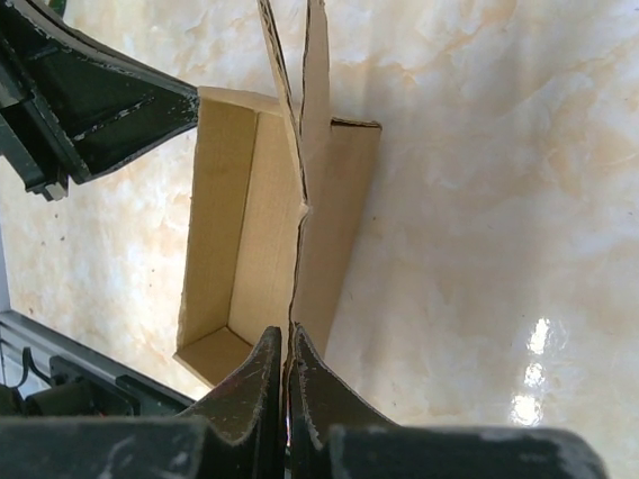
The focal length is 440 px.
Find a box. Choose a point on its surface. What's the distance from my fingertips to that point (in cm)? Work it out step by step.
Where the fingertips would meet: at (287, 333), depth ≈ 14.9 cm
Box: at (281, 179), depth ≈ 27.5 cm
Forward = object depth - fingertip depth = 27.5 - 14.9 = 12.6 cm
Right of the fingertips ≈ -0.6 cm
Down from the fingertips ≈ -7.9 cm
Total distance = √(forward² + right² + down²) = √(12.6² + (-0.6)² + (-7.9)²) = 14.9 cm
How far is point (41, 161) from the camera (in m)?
0.21
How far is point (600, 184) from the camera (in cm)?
18.6
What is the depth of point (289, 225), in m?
0.28
